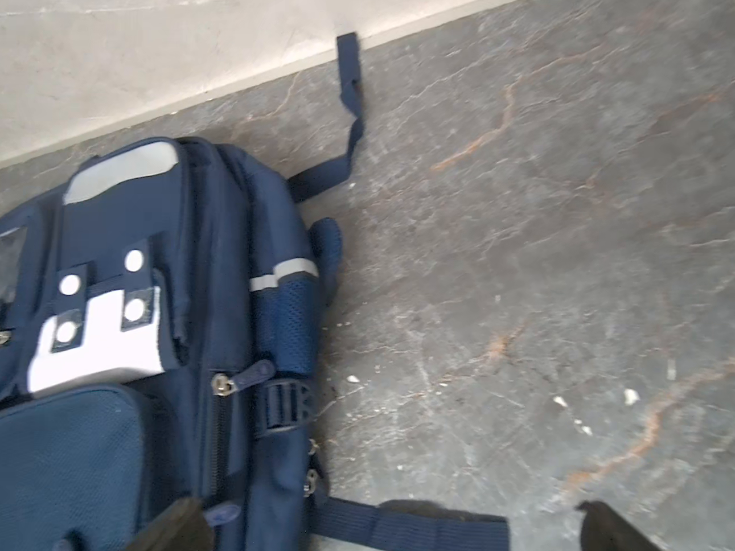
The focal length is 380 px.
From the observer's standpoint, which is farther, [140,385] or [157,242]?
[157,242]

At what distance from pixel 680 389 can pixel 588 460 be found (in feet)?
0.265

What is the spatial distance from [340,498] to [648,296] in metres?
0.278

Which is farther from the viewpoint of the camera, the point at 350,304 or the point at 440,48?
the point at 440,48

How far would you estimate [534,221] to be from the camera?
320mm

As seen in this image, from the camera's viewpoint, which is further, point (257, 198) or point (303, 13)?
point (303, 13)

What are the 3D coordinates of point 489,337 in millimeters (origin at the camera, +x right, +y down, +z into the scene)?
(99, 47, 298)

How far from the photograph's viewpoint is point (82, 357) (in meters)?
0.264

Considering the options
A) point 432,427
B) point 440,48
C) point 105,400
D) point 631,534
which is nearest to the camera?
point 631,534

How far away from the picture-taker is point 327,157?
1.339 feet

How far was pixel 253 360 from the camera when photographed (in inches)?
10.94

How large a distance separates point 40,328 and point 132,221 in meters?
0.091

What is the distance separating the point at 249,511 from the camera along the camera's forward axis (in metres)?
0.235

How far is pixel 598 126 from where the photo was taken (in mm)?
335

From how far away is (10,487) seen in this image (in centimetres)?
23.2

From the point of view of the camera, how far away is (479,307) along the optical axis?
12.13 inches

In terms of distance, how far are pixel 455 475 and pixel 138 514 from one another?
198 mm

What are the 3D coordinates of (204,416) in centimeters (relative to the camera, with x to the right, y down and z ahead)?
(-9.7, 8.0, 23.7)

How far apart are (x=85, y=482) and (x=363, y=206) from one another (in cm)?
27.5

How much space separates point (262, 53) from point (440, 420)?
43.6 cm

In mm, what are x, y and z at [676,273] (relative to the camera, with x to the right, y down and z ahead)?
(238, -1, 274)

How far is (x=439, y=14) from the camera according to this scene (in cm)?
43.6

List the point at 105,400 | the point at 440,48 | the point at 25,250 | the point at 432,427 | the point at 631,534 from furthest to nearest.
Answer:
the point at 440,48
the point at 25,250
the point at 432,427
the point at 105,400
the point at 631,534
